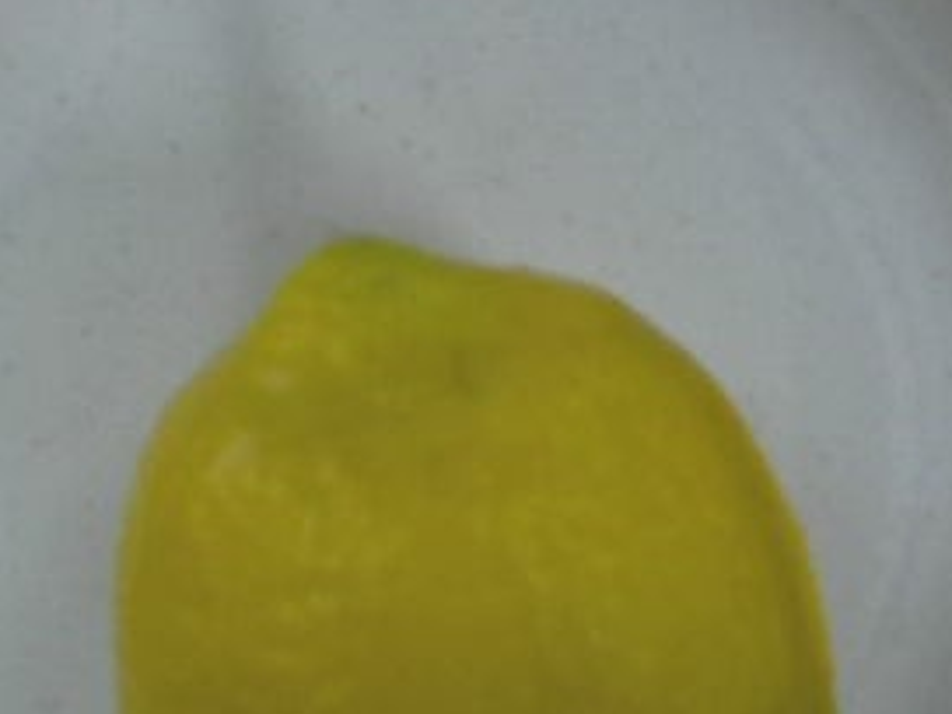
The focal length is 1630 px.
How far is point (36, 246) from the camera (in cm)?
18.0
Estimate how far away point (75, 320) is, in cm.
18.2
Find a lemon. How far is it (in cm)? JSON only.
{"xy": [481, 673], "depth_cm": 12.9}
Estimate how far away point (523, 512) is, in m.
0.130
